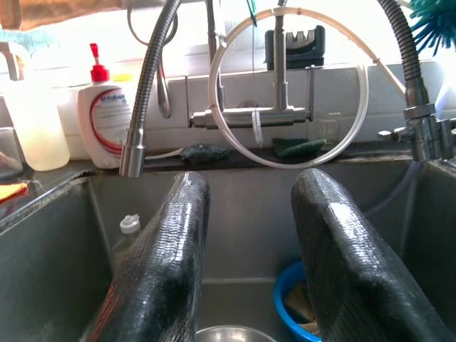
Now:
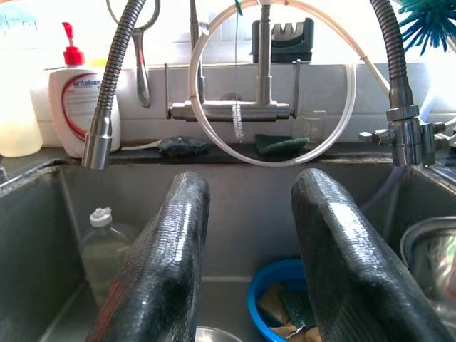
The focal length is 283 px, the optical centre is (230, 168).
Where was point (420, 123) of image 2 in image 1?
[437, 120]
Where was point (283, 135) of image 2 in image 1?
[300, 138]
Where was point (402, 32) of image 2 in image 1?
[414, 36]
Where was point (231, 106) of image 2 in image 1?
[250, 113]
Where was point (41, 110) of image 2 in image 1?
[69, 124]
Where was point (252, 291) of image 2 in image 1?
[278, 291]
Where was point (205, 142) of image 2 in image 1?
[225, 148]
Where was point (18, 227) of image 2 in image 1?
[56, 236]
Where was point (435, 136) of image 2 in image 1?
[452, 132]
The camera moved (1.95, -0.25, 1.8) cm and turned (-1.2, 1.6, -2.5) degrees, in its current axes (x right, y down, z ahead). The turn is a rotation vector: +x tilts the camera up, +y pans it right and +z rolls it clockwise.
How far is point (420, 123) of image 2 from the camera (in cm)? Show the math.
Same point in image 1: (437, 120)
Lens distortion: small
Without the rotation = (437, 120) rotated by (1.2, -1.6, 2.5) degrees = (428, 124)
Disparity in x = 428 - 420 = 8 px, too small to triangulate
Depth ≈ 24.3 cm
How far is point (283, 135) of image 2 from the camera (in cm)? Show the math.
Same point in image 1: (300, 138)
Lens distortion: small
Without the rotation = (300, 138) rotated by (1.2, -1.6, 2.5) degrees = (293, 135)
Disparity in x = 293 - 283 = 10 px
Pixels from centre = 293 - 230 = 63 px
Depth = (focal length * move right - pixels from centre * move ahead) / disparity = (283 * 1.95 - 63 * 1.8) / 10 = (551.85 - 113.4) / 10 = 438.45 / 10 = 43.8 cm
